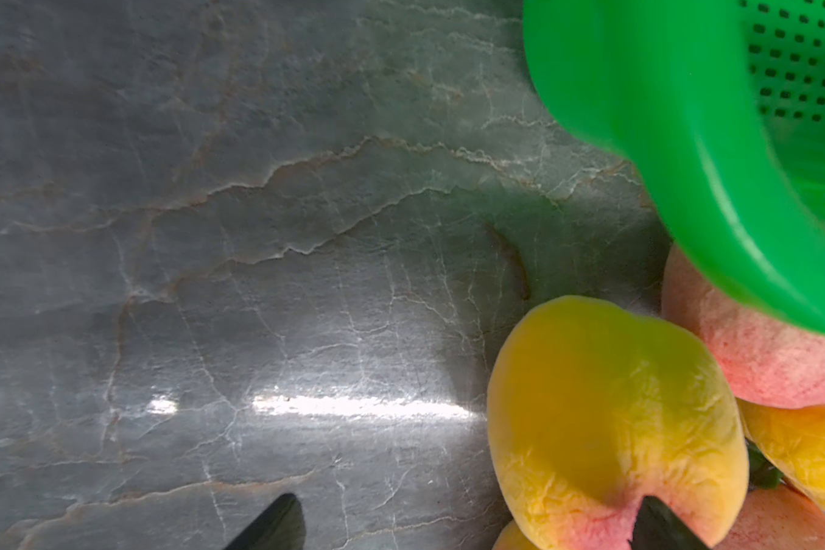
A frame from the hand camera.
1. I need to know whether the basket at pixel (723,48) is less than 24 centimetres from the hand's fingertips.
yes
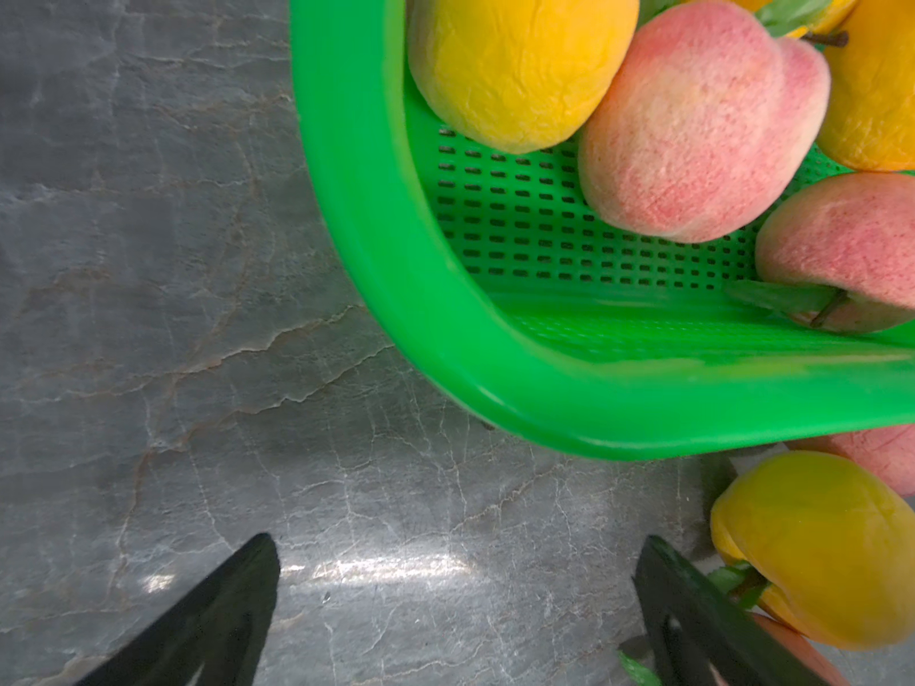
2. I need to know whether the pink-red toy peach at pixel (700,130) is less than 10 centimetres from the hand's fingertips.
no
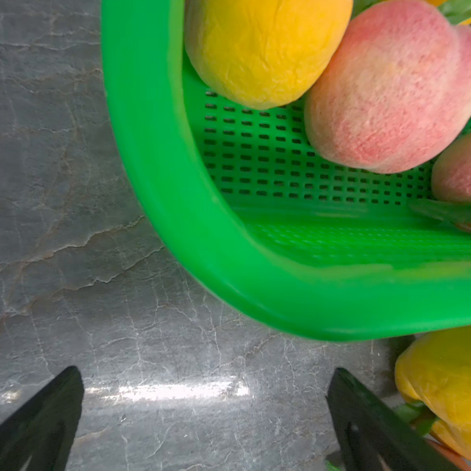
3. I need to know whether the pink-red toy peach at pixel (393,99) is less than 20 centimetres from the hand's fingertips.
yes
